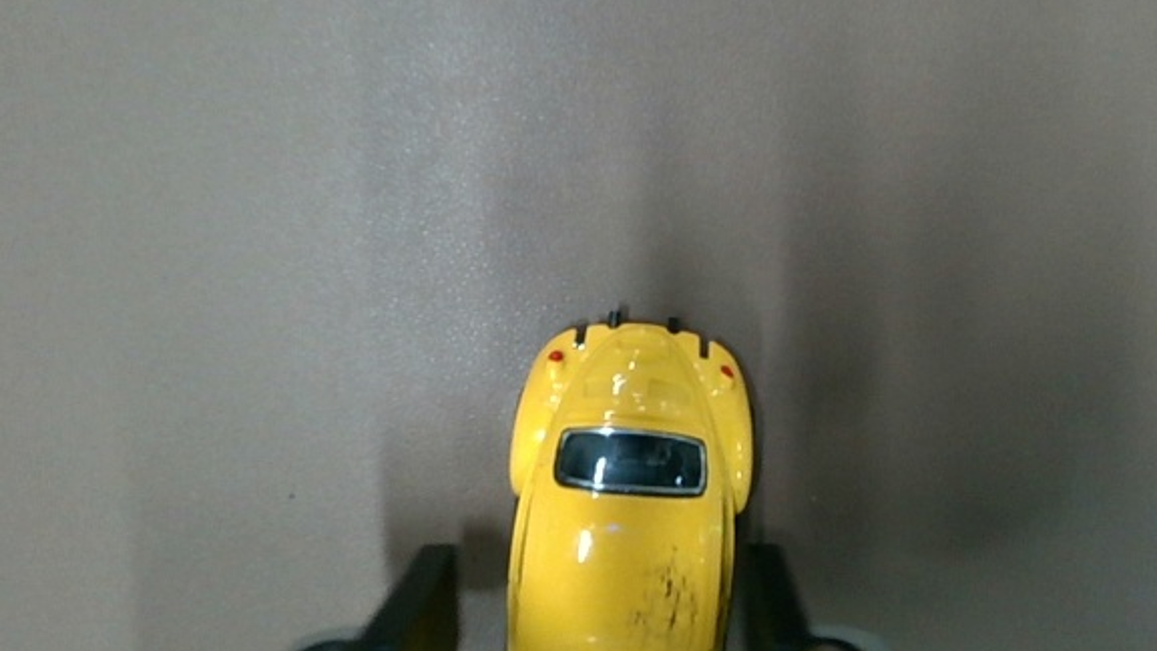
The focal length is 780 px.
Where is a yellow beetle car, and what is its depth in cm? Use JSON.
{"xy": [631, 457], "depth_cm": 13.1}
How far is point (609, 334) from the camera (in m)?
0.15
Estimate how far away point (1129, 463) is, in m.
0.17
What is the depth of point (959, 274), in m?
0.16
